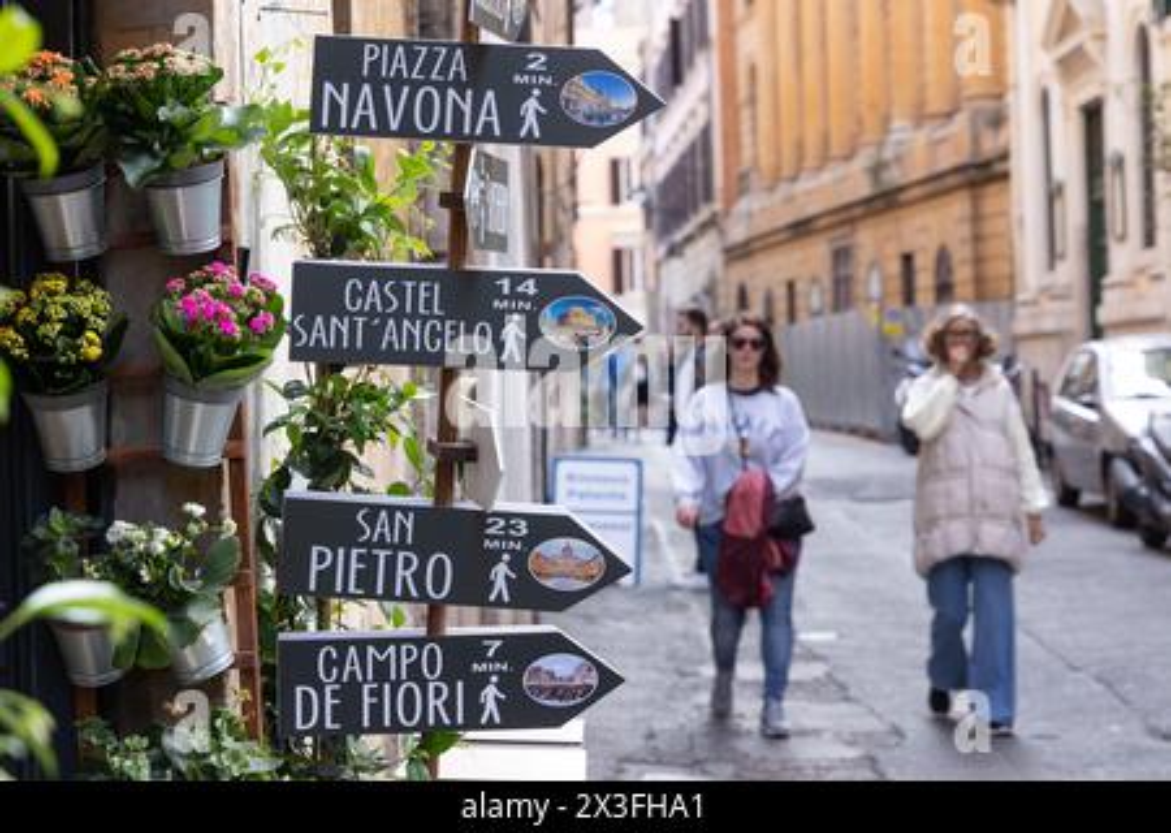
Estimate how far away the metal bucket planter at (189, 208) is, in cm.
391.6
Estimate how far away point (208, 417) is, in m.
3.92
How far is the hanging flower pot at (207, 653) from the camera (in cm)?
393.6
